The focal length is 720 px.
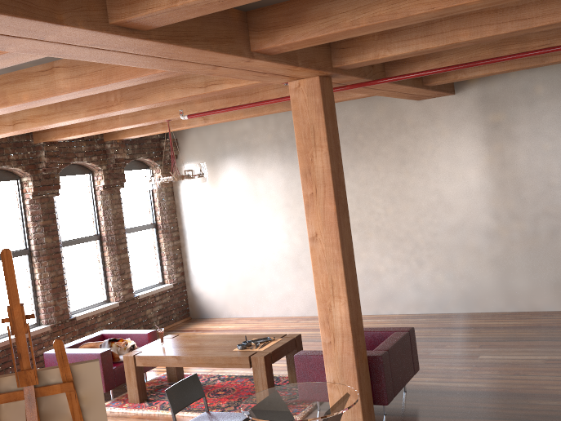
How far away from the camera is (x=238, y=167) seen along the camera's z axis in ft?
38.8

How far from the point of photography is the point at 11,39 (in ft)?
10.7

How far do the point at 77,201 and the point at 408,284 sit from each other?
5032 mm

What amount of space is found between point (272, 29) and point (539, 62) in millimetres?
4540

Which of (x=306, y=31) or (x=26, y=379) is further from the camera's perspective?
(x=306, y=31)

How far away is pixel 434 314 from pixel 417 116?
287 cm

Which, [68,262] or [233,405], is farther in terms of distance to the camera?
[68,262]

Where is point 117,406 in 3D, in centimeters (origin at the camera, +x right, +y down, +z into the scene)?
(-176, 213, 782)

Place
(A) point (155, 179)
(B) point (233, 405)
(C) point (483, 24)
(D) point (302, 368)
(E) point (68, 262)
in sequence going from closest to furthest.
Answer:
(C) point (483, 24), (D) point (302, 368), (B) point (233, 405), (A) point (155, 179), (E) point (68, 262)

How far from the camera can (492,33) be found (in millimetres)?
5472

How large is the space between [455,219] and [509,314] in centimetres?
147

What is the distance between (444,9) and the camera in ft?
13.8

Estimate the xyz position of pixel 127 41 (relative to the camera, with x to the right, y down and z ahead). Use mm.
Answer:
(-783, -870, 3647)

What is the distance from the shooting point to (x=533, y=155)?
32.5 ft

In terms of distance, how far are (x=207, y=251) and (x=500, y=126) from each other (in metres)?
5.13

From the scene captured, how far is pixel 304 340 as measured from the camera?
9.95 meters

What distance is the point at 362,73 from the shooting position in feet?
22.0

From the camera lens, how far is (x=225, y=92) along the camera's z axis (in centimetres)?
673

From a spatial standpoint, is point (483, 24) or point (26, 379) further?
point (483, 24)

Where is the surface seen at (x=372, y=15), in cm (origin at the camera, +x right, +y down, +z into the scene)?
(55, -117, 435)

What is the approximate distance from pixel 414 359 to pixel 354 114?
4.62 m

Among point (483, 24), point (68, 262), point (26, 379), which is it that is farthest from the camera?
point (68, 262)

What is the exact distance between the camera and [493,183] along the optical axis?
400 inches
